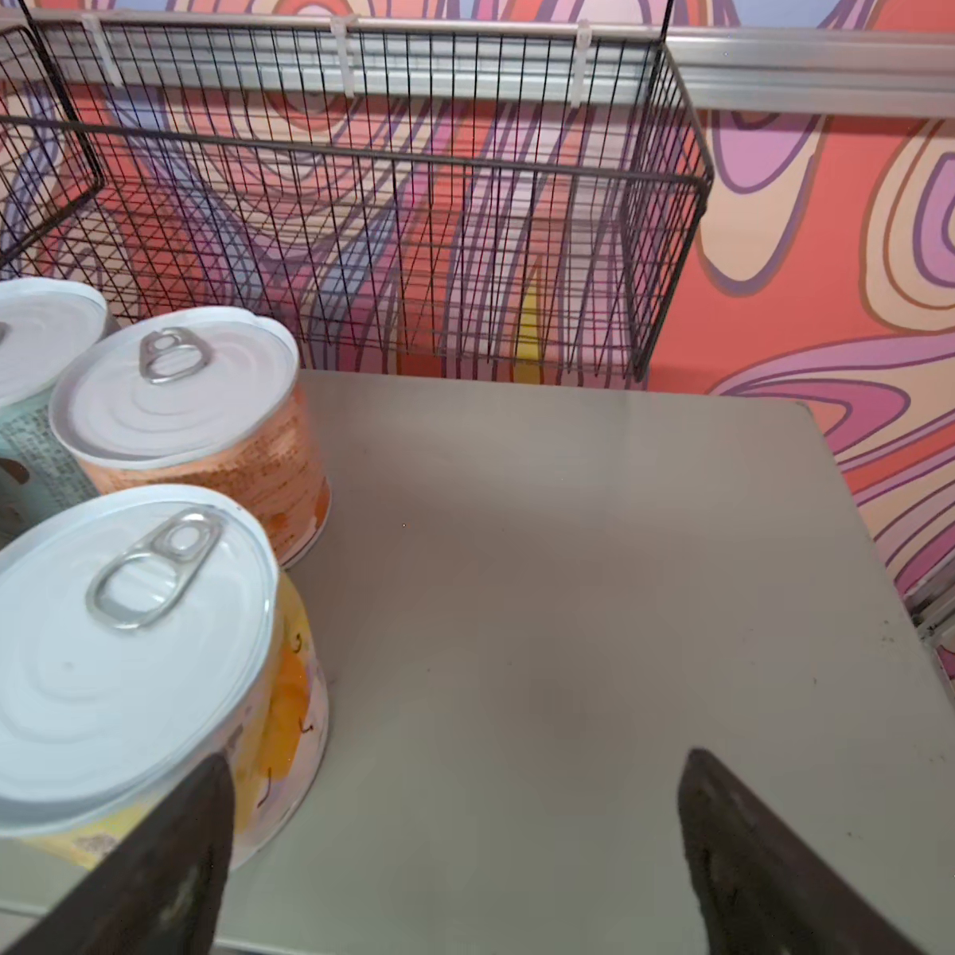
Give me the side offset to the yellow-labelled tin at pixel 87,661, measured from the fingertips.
left by 7.4 cm
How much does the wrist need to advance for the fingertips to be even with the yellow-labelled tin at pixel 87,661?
2.3 cm
